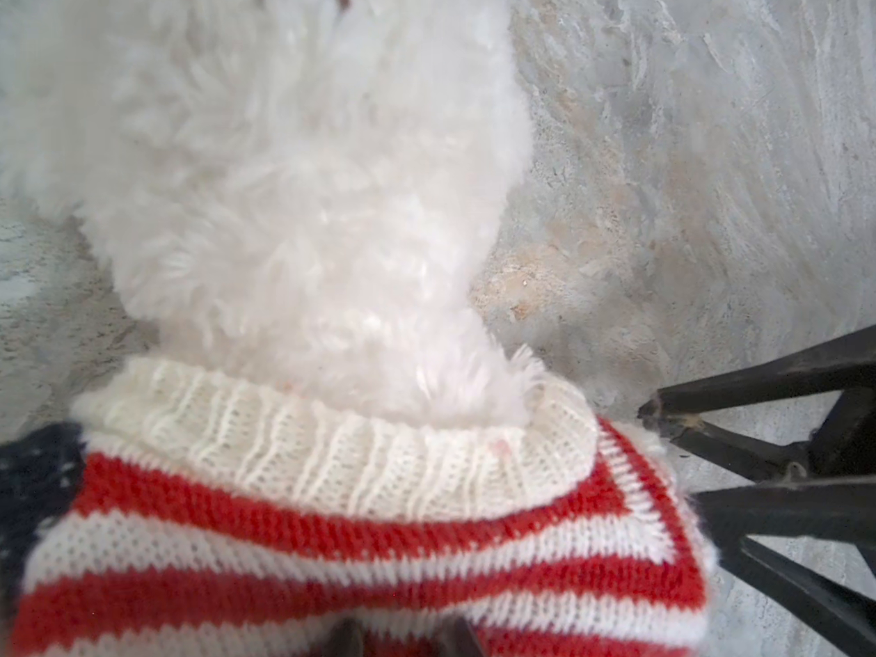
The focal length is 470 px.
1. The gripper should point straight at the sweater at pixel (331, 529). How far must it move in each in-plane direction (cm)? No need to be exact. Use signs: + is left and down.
[1, -3]
